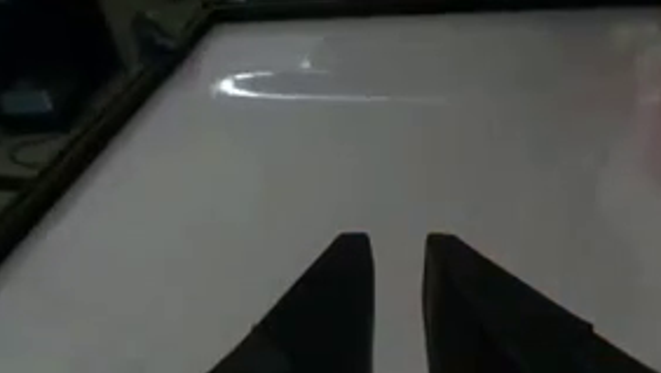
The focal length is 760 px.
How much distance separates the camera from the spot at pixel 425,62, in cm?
about 65.1 centimetres
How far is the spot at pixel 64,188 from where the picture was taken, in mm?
about 587 millimetres
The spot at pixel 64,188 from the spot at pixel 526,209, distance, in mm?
about 346 millimetres
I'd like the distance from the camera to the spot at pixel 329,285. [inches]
about 3.4 inches
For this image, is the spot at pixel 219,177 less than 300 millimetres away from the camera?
no
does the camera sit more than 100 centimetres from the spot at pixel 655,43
no
